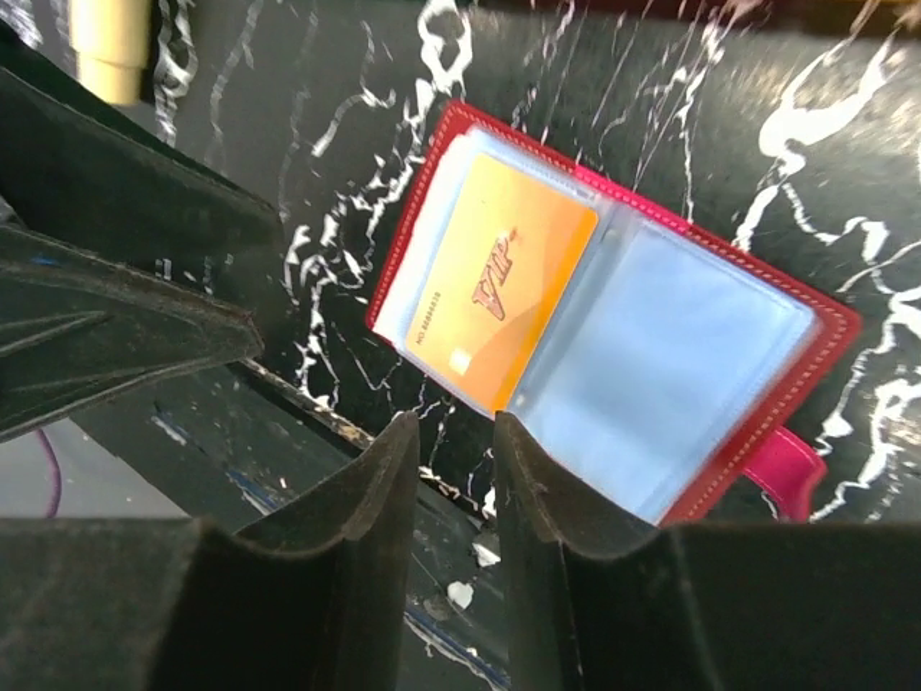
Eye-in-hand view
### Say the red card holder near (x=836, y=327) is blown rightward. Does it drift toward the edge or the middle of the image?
The edge.

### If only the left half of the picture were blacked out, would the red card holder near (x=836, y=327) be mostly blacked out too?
No.

